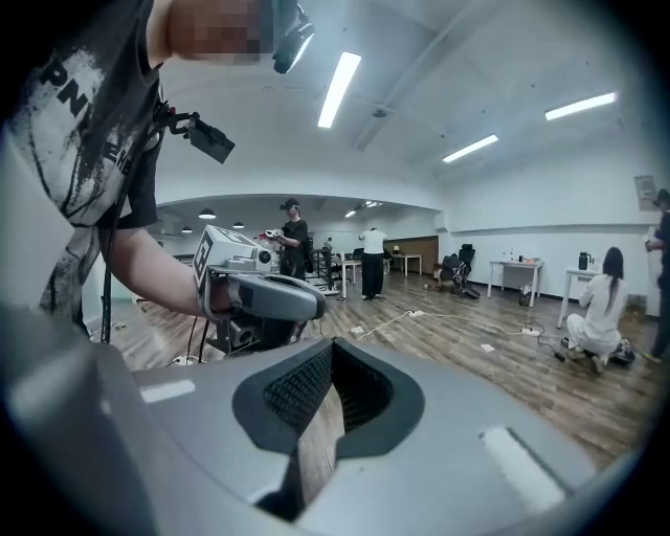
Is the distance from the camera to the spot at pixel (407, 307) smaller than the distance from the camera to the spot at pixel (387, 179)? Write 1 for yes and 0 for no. 1
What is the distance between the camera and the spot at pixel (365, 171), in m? approx. 3.45 m
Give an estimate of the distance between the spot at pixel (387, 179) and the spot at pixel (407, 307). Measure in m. approx. 3.07 m
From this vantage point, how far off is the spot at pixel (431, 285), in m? approx. 3.92 m
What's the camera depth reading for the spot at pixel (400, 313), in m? approx. 2.32 m
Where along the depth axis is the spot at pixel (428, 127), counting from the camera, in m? approx. 2.31 m
